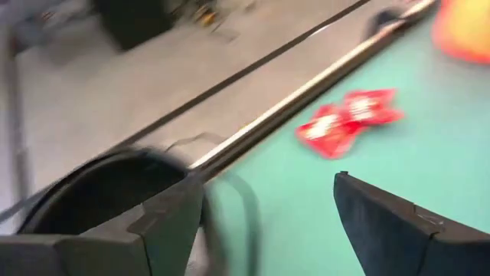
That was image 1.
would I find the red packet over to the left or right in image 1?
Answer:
right
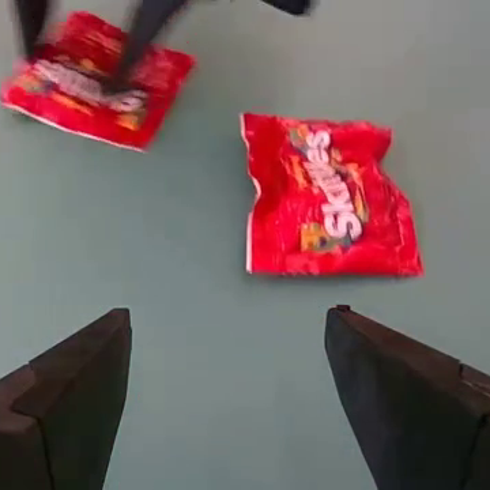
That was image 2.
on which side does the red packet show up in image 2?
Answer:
left
